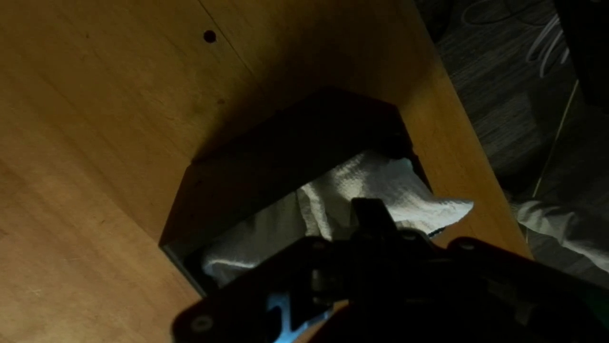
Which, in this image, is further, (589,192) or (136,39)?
(589,192)

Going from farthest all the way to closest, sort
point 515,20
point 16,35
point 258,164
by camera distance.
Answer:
point 515,20 > point 16,35 > point 258,164

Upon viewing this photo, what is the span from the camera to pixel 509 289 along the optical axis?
108 millimetres

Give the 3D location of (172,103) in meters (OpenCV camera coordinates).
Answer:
(-0.105, -0.055, 0.274)

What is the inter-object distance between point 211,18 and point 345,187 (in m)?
0.17

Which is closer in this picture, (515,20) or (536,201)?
(515,20)

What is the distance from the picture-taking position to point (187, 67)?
0.27m

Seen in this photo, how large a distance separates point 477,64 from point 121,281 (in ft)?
4.29

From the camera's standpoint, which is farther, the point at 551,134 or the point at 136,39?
the point at 551,134

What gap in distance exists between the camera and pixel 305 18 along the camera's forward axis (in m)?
0.27

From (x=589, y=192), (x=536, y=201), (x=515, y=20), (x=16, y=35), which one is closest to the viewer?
(x=16, y=35)

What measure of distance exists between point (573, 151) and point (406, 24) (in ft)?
5.16

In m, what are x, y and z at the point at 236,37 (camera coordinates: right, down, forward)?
(-0.053, -0.105, 0.268)

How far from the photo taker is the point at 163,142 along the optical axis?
28.2 cm

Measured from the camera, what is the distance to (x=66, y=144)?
0.27m

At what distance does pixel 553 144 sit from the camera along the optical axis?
4.706 feet

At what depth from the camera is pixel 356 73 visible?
11.59 inches

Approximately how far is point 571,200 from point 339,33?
173.8 cm

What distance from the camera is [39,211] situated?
0.28m

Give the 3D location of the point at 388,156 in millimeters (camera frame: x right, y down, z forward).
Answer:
(44, -9, 185)

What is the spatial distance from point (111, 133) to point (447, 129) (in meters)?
0.29

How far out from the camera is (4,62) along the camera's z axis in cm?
24.4

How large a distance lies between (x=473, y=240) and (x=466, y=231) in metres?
0.27
